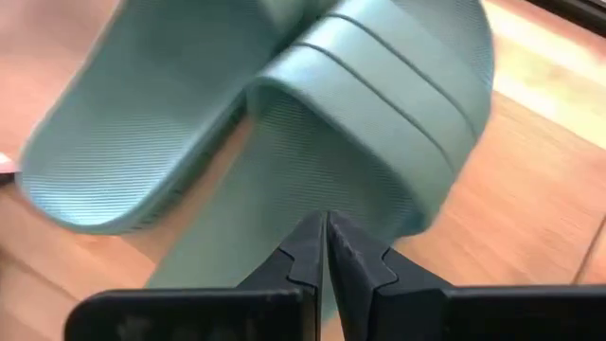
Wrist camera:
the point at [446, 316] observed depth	3.6 centimeters.
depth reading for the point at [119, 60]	24.8 centimeters.
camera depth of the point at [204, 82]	24.9 centimeters.
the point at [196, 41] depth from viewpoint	25.1 centimeters.
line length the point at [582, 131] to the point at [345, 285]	39.7 centimeters.
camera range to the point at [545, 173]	32.7 centimeters.
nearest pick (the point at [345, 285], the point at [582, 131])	The point at [345, 285].
